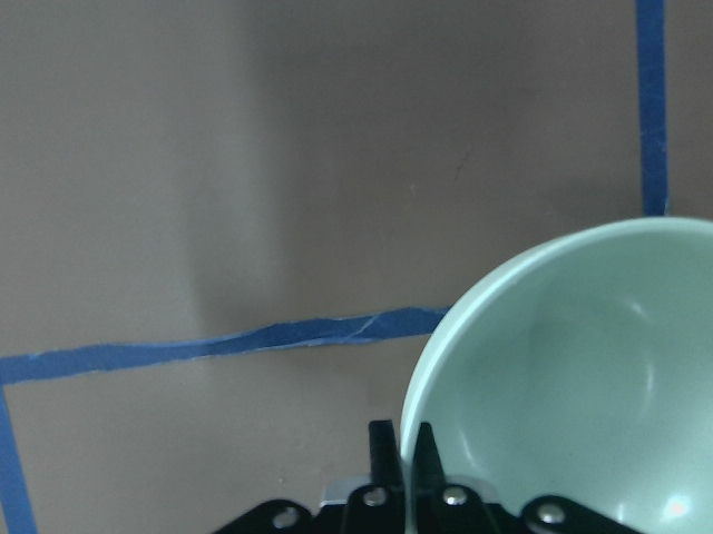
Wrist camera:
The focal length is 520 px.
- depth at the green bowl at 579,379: 18.4cm
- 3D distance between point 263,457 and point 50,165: 12.3cm
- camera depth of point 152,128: 16.7cm
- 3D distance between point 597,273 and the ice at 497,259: no ice in this image
